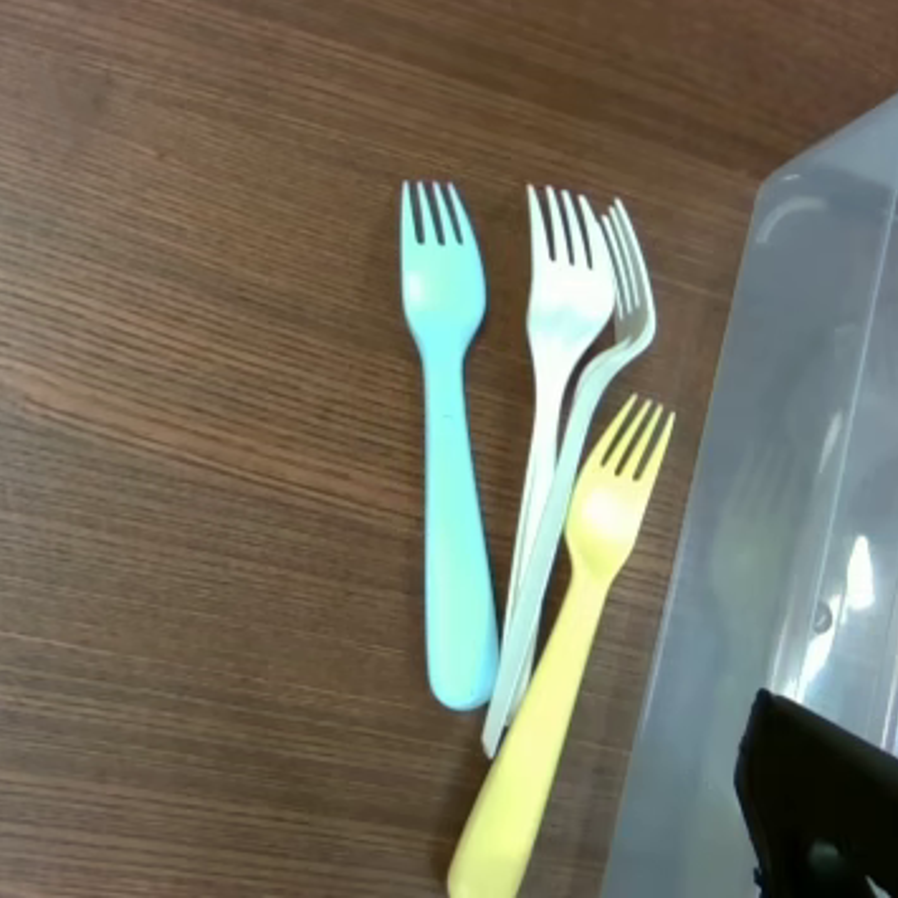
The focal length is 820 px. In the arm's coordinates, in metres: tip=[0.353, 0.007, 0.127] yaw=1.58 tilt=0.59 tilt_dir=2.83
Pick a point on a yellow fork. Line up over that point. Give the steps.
Yellow fork: at (621, 464)
Spot straight below the gripper: (243, 612)
Error right in the picture ≈ 0.116 m
Error up in the picture ≈ 0.044 m
Picture right, in the arm's axes = (cos(yaw), sin(yaw)) = (cos(1.58), sin(1.58)) = (-0.009, 1.000)
Picture up, in the arm's axes = (-sin(yaw), cos(yaw)) = (-1.000, -0.009)
Move = error right * picture right + error up * picture up = 0.116 * (-0.009, 1.000) + 0.044 * (-1.000, -0.009) = (-0.045, 0.116) m
Target = tip + move = (0.353, 0.007) + (-0.045, 0.116) = (0.308, 0.123) m
Distance to move = sqrt((-0.045)^2 + 0.116^2) = 0.124 m
Lined up to begin with (within 0.02 m)? 0.124 >= 0.02, so no
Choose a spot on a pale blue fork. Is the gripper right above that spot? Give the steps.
Pale blue fork: at (441, 266)
Spot straight below the gripper: (243, 612)
Error right in the picture ≈ 0.055 m
Error up in the picture ≈ 0.100 m
Picture right, in the arm's axes = (cos(yaw), sin(yaw)) = (cos(1.58), sin(1.58)) = (-0.009, 1.000)
Picture up, in the arm's axes = (-sin(yaw), cos(yaw)) = (-1.000, -0.009)
Move = error right * picture right + error up * picture up = 0.055 * (-0.009, 1.000) + 0.100 * (-1.000, -0.009) = (-0.100, 0.054) m
Target = tip + move = (0.353, 0.007) + (-0.100, 0.054) = (0.253, 0.061) m
Distance to move = sqrt((-0.100)^2 + 0.054^2) = 0.114 m
Lined up (within 0.02 m)? 0.114 >= 0.02, so no
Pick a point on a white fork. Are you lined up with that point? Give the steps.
White fork: at (633, 289)
Spot straight below the gripper: (243, 612)
Error right in the picture ≈ 0.116 m
Error up in the picture ≈ 0.097 m
Picture right, in the arm's axes = (cos(yaw), sin(yaw)) = (cos(1.58), sin(1.58)) = (-0.009, 1.000)
Picture up, in the arm's axes = (-sin(yaw), cos(yaw)) = (-1.000, -0.009)
Move = error right * picture right + error up * picture up = 0.116 * (-0.009, 1.000) + 0.097 * (-1.000, -0.009) = (-0.098, 0.115) m
Target = tip + move = (0.353, 0.007) + (-0.098, 0.115) = (0.255, 0.122) m
Distance to move = sqrt((-0.098)^2 + 0.115^2) = 0.151 m
Lined up (within 0.02 m)? 0.151 >= 0.02, so no
